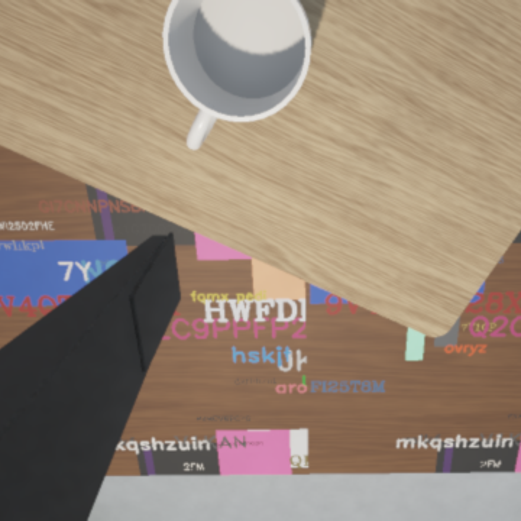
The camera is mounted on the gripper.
Before approaching the point at (87, 35), the arm must first move 18.8 cm to the left and 1.5 cm up.
Lining my fingers up with the mug takes a sideways move of 7.7 cm to the left.
Only counting the approach direction, the mug is forward of the fingertip plane by 34.1 cm.
Aligning the TCP with the point at (136, 154) requires a shift to the left.
The picture puts the point at (87, 35) at a depth of 41.0 cm.
